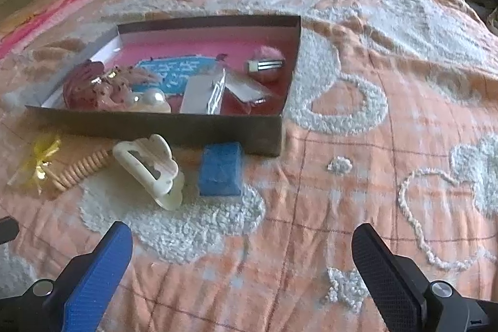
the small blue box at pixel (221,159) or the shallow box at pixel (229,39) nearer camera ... small blue box
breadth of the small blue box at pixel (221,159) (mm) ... 32
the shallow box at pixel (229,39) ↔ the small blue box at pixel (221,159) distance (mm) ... 247
